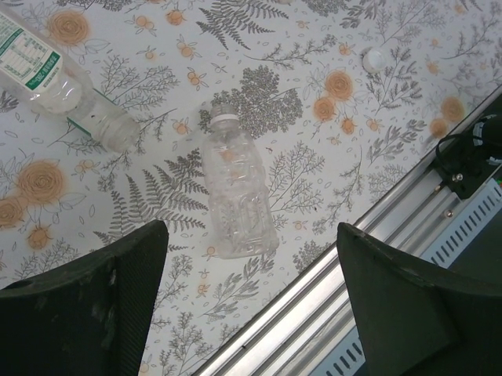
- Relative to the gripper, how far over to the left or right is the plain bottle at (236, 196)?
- Left by 1.6 cm
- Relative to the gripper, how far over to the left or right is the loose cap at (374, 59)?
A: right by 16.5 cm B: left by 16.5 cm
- A
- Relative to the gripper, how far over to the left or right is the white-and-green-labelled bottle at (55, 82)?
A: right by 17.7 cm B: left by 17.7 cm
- B
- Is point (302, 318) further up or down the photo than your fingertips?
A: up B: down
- B
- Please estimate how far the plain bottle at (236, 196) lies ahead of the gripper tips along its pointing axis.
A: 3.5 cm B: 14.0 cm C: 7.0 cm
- B
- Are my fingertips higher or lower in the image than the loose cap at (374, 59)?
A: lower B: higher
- A
